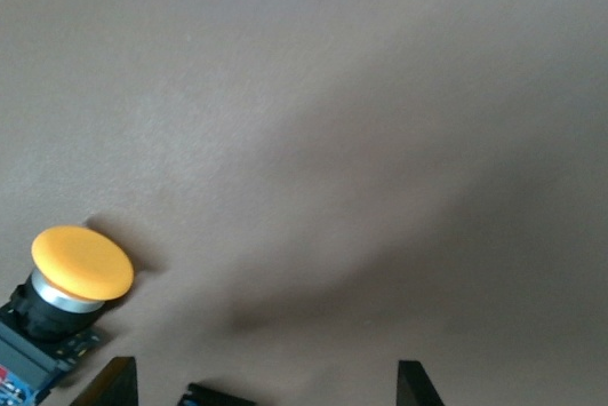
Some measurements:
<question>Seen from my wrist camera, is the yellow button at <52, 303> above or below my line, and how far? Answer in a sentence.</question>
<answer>In the tool frame, the up-or-down offset from the tool line to the yellow button at <52, 303> is 29 millimeters up.</answer>
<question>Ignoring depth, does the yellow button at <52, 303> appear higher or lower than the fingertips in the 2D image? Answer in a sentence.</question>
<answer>The yellow button at <52, 303> is higher in the 2D image.</answer>
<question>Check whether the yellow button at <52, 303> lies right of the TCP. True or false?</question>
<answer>False</answer>
